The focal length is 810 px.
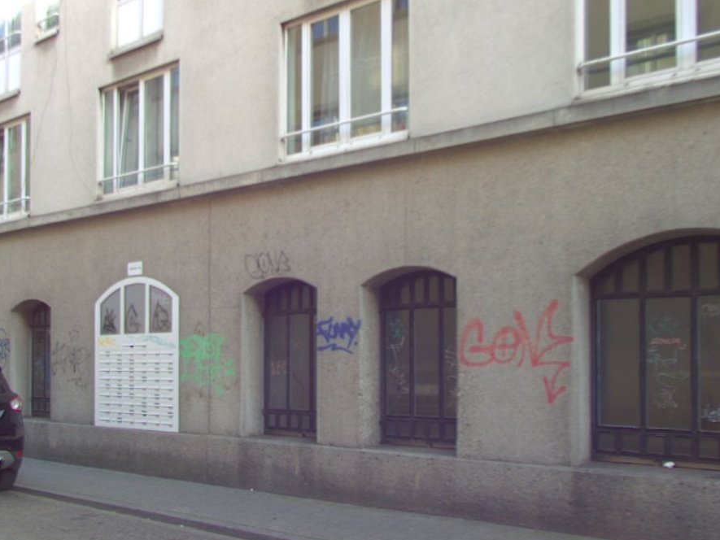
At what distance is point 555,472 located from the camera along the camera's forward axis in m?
7.04

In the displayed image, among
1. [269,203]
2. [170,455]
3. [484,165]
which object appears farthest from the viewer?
[170,455]

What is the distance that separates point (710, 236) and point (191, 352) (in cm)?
583

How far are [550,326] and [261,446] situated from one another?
3.59m

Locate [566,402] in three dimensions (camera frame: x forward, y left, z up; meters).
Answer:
(7.11, -1.77, -1.11)

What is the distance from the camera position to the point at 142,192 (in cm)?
1053

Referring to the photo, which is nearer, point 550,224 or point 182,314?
point 550,224

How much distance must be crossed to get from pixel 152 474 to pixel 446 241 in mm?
4930

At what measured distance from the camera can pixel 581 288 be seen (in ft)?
23.4

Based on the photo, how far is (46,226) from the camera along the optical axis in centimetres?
1179

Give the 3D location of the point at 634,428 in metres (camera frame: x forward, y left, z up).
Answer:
(7.17, -2.36, -1.34)

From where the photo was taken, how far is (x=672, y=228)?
6.82 m

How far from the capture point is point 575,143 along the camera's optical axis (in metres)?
7.28

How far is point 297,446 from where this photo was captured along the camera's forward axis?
28.7 ft

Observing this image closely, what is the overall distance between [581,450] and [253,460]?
376cm

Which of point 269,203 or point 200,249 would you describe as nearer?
point 269,203

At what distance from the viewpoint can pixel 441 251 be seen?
26.0 ft

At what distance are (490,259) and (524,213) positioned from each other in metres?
0.50

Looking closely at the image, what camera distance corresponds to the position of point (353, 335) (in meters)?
8.43

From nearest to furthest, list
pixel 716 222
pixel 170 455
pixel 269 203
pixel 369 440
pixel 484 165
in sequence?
pixel 716 222, pixel 484 165, pixel 369 440, pixel 269 203, pixel 170 455

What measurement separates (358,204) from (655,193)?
291 cm

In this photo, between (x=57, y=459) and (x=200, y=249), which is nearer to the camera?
(x=200, y=249)

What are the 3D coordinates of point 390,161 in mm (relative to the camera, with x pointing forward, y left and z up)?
(8364, -287, 1054)
